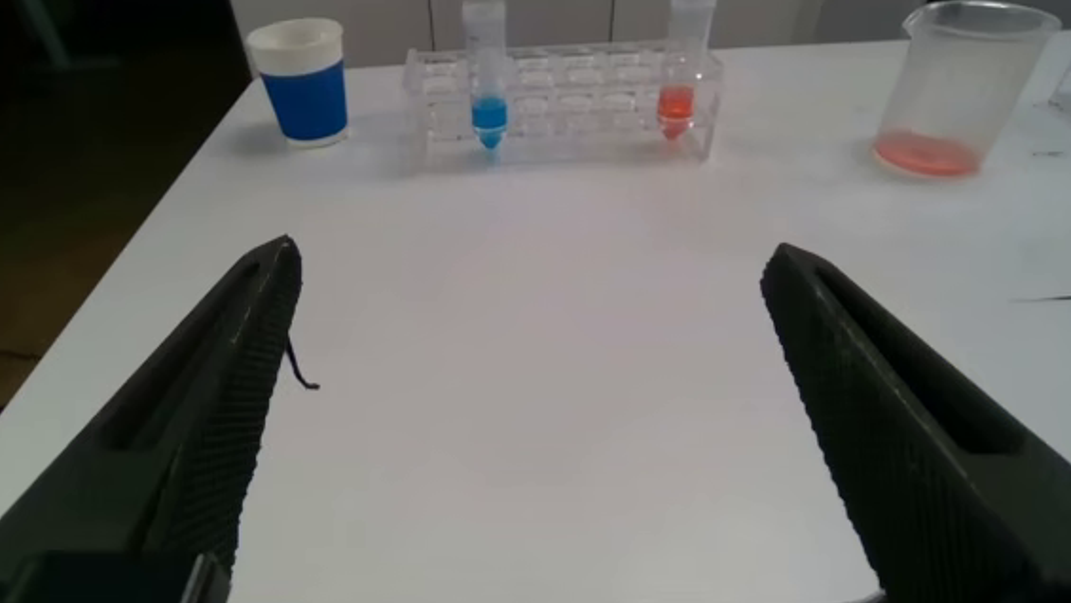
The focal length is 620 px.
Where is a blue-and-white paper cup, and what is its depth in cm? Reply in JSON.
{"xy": [292, 46], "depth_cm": 52.9}
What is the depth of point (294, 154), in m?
0.536
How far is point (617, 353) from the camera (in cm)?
33.5
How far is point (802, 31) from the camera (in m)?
1.086
